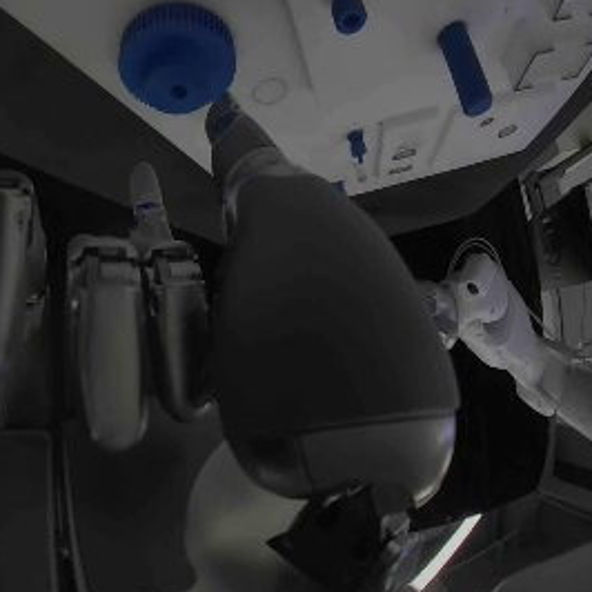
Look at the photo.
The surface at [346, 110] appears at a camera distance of 20.2 cm.
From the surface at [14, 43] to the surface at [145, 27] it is 8.0 cm.
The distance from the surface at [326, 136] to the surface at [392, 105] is 5.9 cm.
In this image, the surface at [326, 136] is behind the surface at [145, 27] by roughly 14.5 cm.
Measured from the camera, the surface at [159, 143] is 20.0 cm away.
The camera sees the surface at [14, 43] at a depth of 7.8 cm.
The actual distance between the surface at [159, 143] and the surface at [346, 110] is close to 14.6 cm.
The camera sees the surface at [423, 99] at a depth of 20.3 cm.
